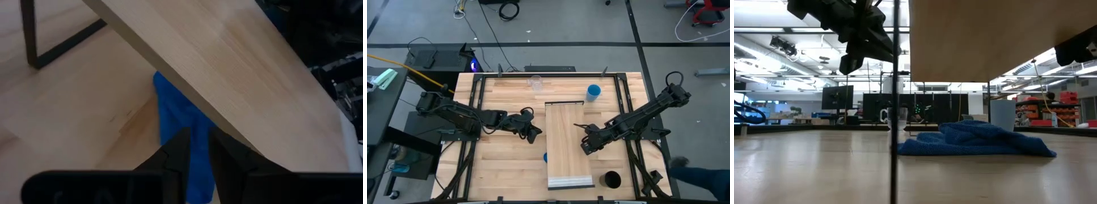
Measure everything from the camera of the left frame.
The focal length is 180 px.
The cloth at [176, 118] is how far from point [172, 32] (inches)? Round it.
Around 6 in.
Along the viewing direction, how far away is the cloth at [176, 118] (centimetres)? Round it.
About 27 cm from the camera.
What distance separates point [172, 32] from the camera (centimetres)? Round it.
I'd say 12 cm.
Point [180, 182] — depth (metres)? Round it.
It's 0.06 m away.
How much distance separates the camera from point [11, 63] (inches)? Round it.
Maybe 7 in.
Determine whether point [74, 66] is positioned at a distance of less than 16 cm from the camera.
no
